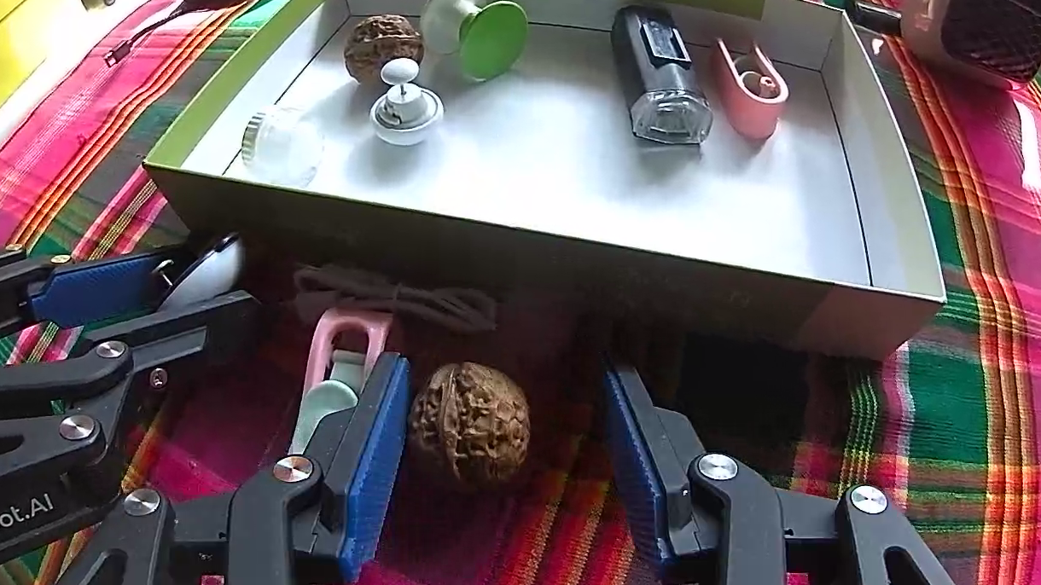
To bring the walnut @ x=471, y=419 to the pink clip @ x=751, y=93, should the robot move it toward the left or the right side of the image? Right
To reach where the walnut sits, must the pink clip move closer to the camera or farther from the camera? Closer
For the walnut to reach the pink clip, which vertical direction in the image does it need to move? Up
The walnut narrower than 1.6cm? No
